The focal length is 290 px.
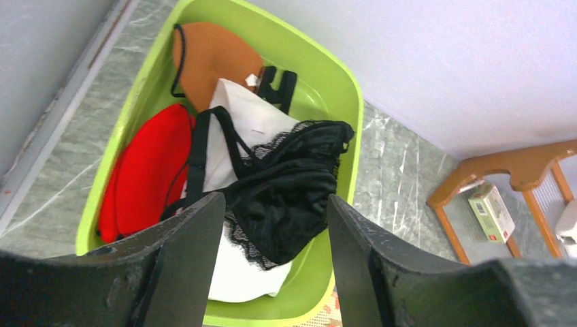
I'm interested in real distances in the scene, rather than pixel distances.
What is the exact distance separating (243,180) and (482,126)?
472 mm

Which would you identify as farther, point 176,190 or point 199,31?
point 199,31

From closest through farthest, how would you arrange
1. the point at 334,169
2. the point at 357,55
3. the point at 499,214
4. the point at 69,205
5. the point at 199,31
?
the point at 69,205 → the point at 199,31 → the point at 334,169 → the point at 357,55 → the point at 499,214

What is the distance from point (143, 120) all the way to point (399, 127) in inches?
18.14

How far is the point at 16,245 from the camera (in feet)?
0.926

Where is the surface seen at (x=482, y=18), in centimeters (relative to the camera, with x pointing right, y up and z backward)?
(23.8, 17.9, -35.5)

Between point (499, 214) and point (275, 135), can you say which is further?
point (499, 214)

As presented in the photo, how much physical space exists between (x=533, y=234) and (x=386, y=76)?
620 mm

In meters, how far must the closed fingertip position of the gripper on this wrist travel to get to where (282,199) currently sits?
0.208

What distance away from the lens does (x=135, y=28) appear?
14.45 inches

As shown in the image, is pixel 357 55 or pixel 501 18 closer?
pixel 501 18

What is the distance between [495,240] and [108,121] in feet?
2.438

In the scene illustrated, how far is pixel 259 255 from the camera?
346 mm

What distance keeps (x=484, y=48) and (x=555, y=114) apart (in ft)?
0.633

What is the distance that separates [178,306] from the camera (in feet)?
0.290

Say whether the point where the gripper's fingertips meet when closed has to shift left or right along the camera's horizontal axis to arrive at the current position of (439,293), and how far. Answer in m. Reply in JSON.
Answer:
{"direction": "right", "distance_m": 0.030}

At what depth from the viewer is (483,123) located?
0.529 m

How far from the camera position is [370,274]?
0.238 feet

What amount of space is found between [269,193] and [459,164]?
1.652ft

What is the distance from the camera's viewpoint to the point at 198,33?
1.118ft

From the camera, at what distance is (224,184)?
1.058 feet

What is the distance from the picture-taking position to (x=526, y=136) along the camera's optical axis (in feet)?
1.742

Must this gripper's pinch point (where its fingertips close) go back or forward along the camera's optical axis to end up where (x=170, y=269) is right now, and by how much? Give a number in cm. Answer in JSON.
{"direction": "back", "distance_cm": 6.7}

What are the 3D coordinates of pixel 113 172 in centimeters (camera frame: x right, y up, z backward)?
(-16.4, -0.6, -27.5)

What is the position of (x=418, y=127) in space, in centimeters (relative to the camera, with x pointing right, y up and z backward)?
(26.3, 7.7, -59.0)

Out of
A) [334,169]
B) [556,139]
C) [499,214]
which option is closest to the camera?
[334,169]

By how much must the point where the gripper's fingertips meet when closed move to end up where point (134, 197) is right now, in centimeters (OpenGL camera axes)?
(-14.3, -1.4, -13.5)
